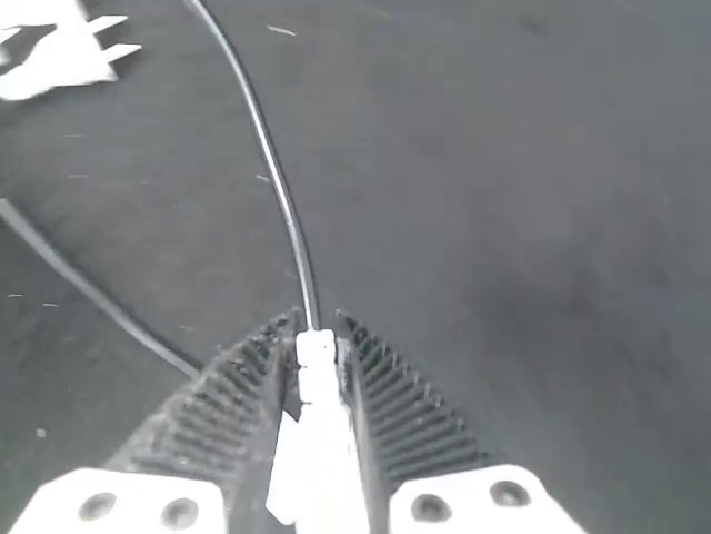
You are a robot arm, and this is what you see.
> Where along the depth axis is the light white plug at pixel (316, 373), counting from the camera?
The light white plug at pixel (316, 373) sits about 11.9 centimeters away.
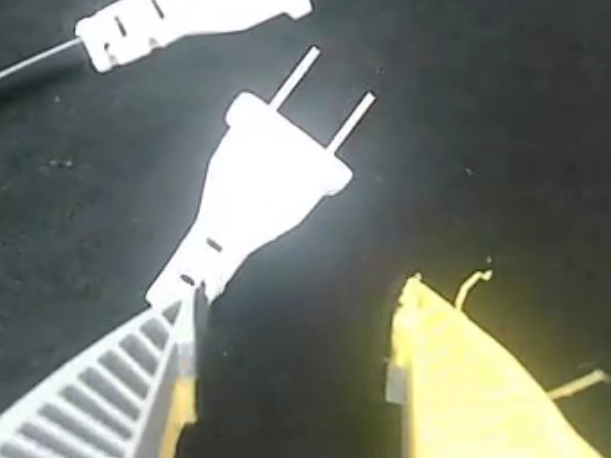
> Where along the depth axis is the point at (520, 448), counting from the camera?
The point at (520, 448) sits about 9.3 centimeters away.
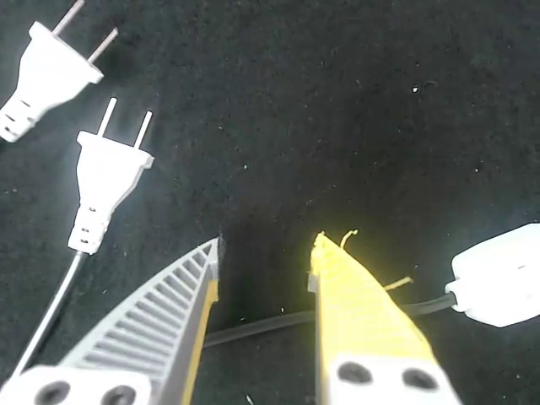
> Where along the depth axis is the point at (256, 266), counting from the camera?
The point at (256, 266) sits about 14.9 centimeters away.
